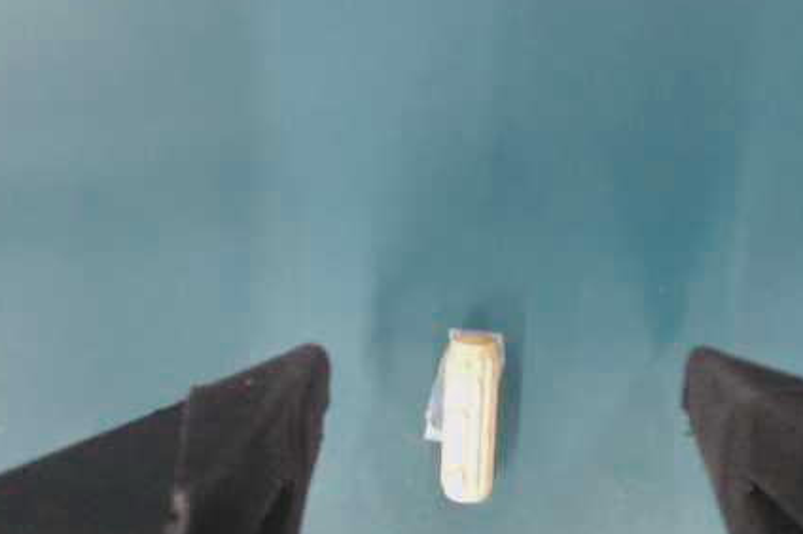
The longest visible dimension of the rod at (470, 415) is 2.2 cm.
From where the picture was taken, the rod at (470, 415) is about 15.3 cm away.
